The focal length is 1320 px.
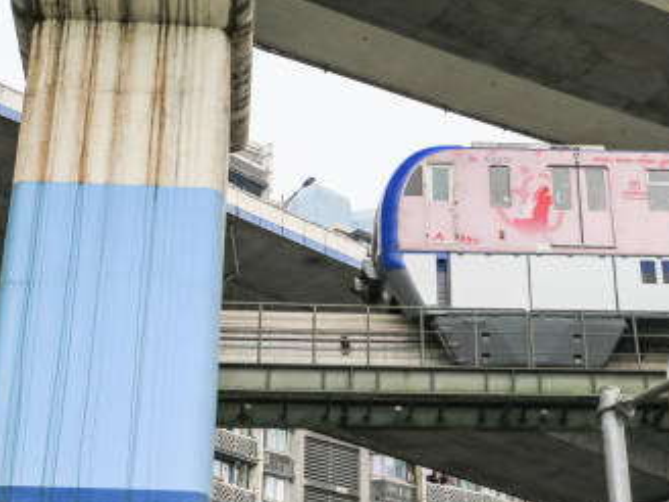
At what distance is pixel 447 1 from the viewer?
125 ft

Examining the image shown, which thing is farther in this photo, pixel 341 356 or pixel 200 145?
pixel 341 356

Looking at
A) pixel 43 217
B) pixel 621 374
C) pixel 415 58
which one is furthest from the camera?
pixel 415 58

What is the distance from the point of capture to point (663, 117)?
4211 cm

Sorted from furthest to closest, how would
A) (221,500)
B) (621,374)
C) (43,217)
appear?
(221,500), (621,374), (43,217)

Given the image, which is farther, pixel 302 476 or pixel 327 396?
pixel 302 476

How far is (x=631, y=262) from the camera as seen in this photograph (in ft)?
97.9

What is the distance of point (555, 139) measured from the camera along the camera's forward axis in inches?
1772

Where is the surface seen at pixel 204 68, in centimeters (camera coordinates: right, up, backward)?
(-146, 207, -1510)

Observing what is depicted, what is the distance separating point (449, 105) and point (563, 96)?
156 inches

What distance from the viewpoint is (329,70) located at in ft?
141

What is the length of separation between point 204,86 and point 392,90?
2899 centimetres

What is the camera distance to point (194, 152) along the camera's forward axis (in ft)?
48.5

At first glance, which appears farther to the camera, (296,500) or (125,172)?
(296,500)

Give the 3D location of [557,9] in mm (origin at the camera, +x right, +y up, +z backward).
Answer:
(6418, 6962, -37611)

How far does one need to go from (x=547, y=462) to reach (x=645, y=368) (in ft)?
39.6

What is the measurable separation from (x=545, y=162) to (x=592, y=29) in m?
9.56

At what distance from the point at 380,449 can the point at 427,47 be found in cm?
1318

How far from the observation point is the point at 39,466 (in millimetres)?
13351

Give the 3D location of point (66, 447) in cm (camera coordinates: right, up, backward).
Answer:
(-264, -194, -1341)

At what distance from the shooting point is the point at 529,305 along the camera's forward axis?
2927 centimetres

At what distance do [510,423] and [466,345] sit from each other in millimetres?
1938

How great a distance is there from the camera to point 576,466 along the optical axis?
40.1 meters
